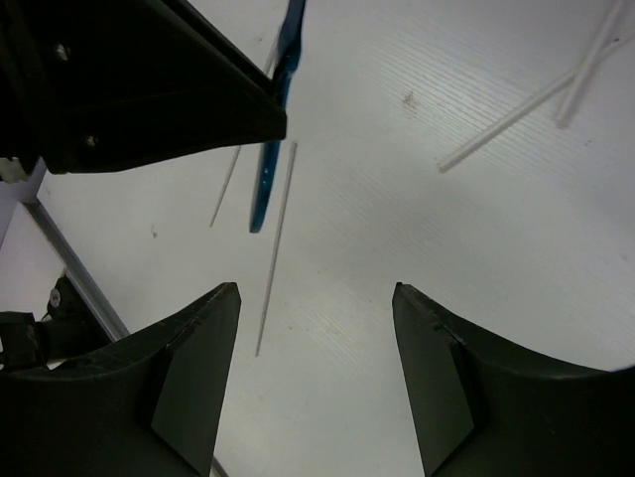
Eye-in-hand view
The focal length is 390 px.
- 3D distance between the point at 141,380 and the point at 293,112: 0.370 m
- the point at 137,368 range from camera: 0.070 m
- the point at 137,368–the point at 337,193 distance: 0.321 m
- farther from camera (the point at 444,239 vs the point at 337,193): the point at 337,193
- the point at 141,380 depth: 0.069 m
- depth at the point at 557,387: 0.047 m
